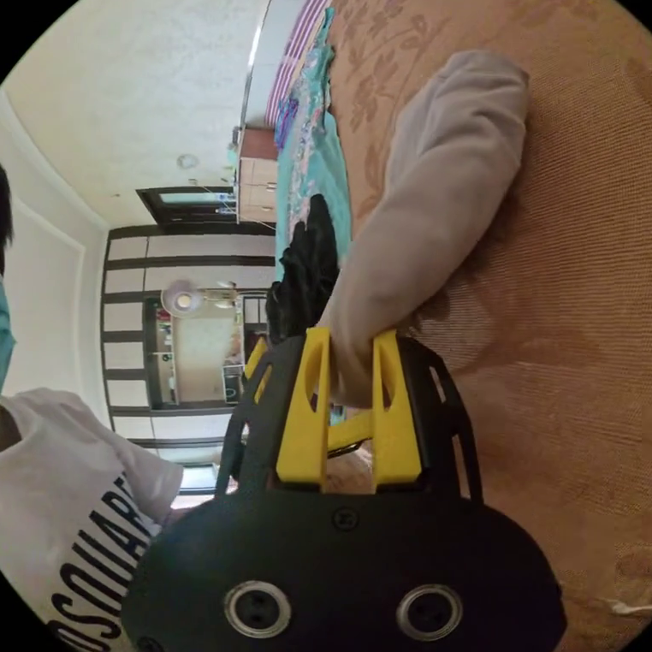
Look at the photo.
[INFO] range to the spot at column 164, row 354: 3.82 metres
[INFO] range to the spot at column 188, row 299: 3.68 metres
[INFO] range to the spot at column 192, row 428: 3.75 metres
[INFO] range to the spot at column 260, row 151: 1.97 metres
